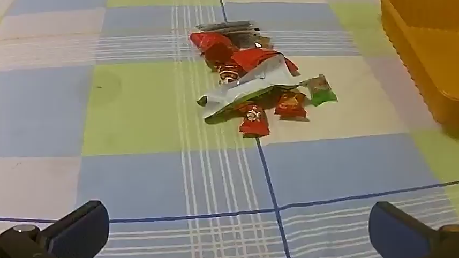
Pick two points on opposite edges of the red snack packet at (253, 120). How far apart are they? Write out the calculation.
Actual span ≈ 3.5 cm
Endpoints: (251, 103), (255, 135)
Span in the image = sqrt((255 - 251)^2 + (135 - 103)^2) = 32 px
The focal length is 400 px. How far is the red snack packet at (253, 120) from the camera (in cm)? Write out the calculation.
Depth = focal length * actual span / span in the image = 400 * 3.5 / 32 = 43.8 cm
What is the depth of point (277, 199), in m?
0.350
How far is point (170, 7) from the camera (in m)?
0.589
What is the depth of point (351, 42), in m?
0.550
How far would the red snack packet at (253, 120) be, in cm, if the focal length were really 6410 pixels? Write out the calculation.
Depth = focal length * actual span / span in the image = 6410 * 3.5 / 32 = 701.1 cm
